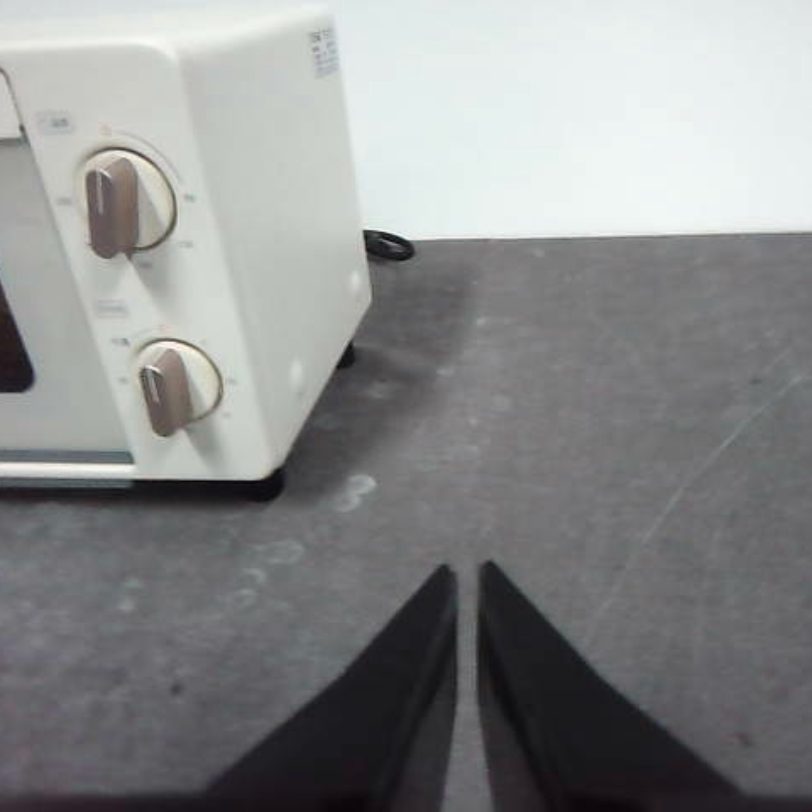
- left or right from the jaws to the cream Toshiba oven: left
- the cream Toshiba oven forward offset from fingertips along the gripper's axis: 0.188 meters
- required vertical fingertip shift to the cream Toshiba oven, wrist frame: up: 0.007 meters
